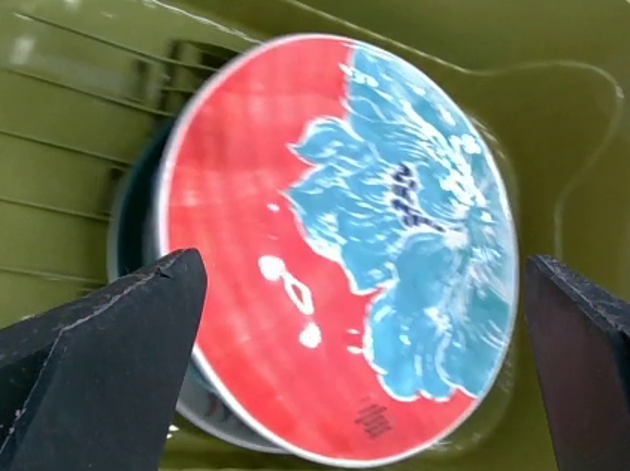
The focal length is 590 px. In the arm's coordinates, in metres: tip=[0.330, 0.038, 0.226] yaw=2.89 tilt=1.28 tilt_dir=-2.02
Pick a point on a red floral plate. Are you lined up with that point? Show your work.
Red floral plate: at (341, 248)
Going straight down, the gripper lands at: (216, 318)
Error right in the picture ≈ 0.058 m
Error up in the picture ≈ 0.039 m
Picture right, in the arm's axes = (cos(yaw), sin(yaw)) = (cos(2.89), sin(2.89)) = (-0.969, 0.249)
Picture up, in the arm's axes = (-sin(yaw), cos(yaw)) = (-0.249, -0.969)
Move = error right × picture right + error up × picture up = 0.058 × (-0.969, 0.249) + 0.039 × (-0.249, -0.969) = (-0.066, -0.023) m
Target = tip + move = (0.330, 0.038) + (-0.066, -0.023) = (0.264, 0.015) m
Length of the move = √((-0.066)² + (-0.023)²) = 0.070 m
Lined up (within 0.02 m)? 0.070 ≥ 0.02, so no
